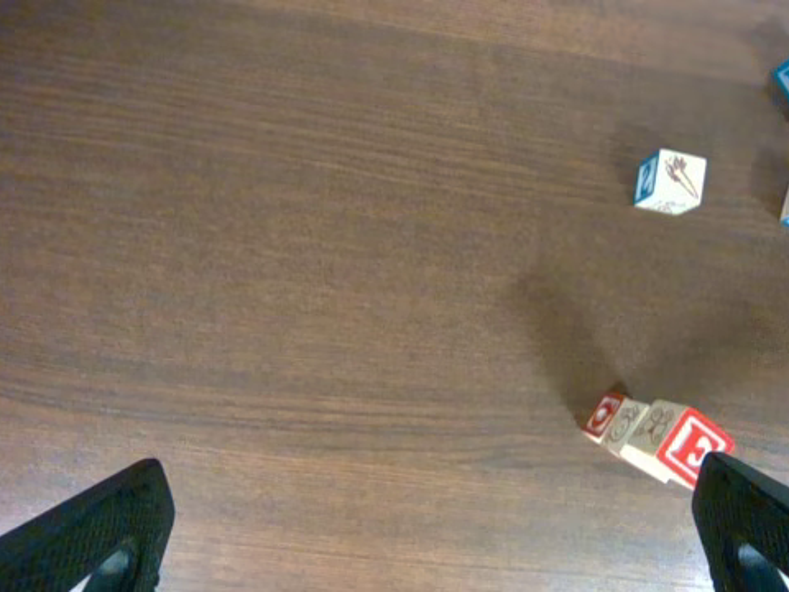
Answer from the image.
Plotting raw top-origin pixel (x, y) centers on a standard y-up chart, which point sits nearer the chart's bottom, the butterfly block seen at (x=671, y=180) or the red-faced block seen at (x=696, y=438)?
the butterfly block
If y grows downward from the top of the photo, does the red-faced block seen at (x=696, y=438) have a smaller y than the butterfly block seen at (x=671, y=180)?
no
